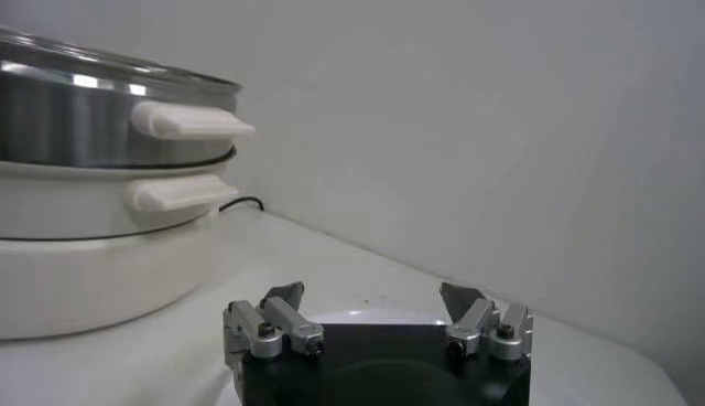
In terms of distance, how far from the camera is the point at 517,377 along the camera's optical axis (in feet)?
0.45

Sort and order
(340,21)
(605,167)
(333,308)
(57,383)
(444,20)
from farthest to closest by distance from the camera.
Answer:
(340,21)
(444,20)
(605,167)
(333,308)
(57,383)

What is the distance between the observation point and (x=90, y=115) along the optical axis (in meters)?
0.25

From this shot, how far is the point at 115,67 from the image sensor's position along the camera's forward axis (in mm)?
248

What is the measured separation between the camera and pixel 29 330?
0.28 m

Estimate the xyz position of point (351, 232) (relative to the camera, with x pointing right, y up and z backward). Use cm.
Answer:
(-0.8, -4.2, -61.8)

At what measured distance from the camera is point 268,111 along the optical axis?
0.65 meters

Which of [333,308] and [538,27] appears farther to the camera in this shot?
[538,27]

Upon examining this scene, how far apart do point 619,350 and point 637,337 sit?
0.120 ft

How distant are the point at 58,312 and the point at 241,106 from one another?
46.9cm

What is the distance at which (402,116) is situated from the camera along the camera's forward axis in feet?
1.83

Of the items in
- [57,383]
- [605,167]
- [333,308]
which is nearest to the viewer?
[57,383]

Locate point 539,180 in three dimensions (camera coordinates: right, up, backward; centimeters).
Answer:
(24.7, 3.6, -49.3)

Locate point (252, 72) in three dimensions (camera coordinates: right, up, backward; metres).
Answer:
(-0.185, 0.240, -0.648)

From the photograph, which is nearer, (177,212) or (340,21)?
(177,212)

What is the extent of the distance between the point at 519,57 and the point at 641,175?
0.694ft

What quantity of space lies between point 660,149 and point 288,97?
53.4 centimetres

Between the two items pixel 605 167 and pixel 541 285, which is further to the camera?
pixel 541 285

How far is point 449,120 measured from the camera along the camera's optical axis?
0.53m

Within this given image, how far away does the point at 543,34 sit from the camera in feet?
1.52

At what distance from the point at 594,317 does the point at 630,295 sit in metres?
0.05

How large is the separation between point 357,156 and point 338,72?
138 millimetres

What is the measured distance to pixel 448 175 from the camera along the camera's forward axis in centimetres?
53.9
